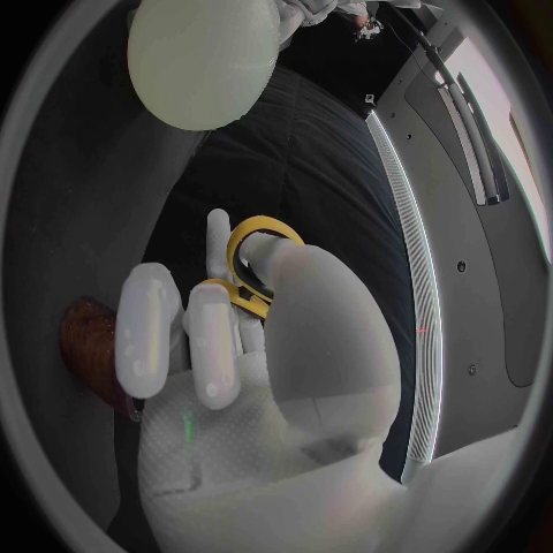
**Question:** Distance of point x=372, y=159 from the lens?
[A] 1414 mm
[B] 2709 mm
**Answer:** [A] 1414 mm

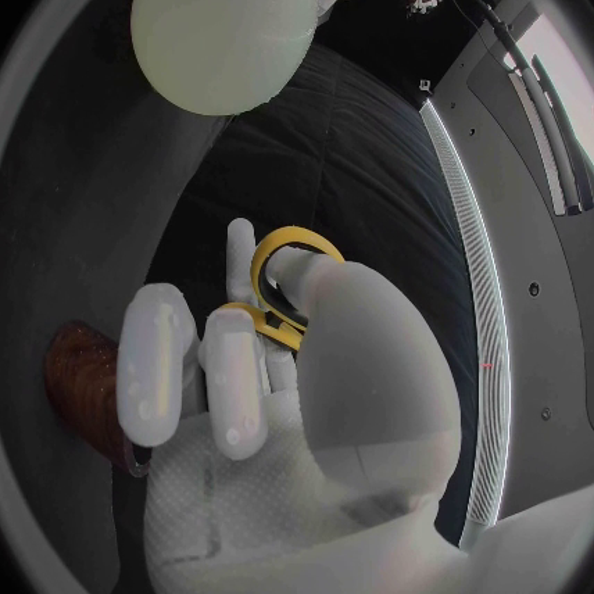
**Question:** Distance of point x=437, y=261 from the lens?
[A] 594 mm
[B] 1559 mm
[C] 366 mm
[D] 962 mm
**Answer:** [D] 962 mm

